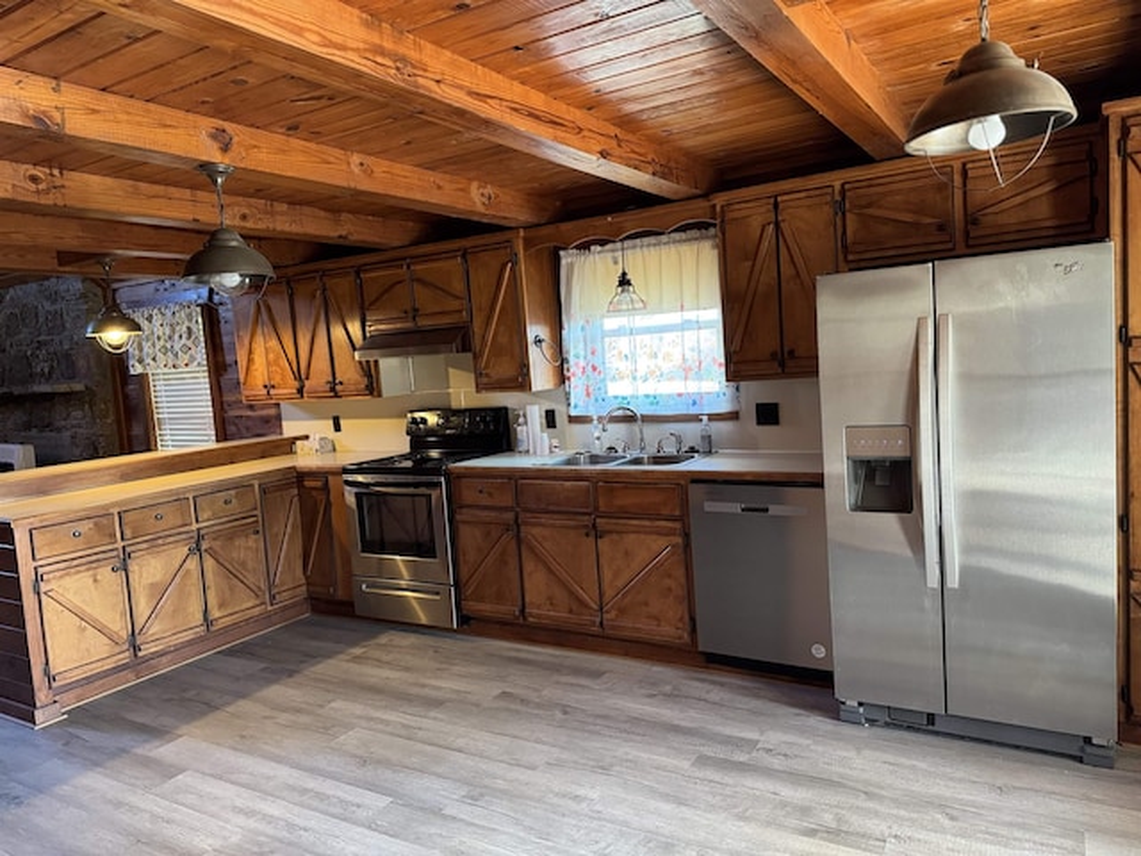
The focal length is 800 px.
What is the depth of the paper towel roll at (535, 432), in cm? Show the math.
Endpoints: (532, 404), (536, 455)
Actual size ≈ 30.1 cm
Size in pixels = sqrt((536 - 532)^2 + (455 - 404)^2) = 51 px
Distance = focal length * actual size / size in pixels = 800 * 30.1 / 51 = 472.2 cm
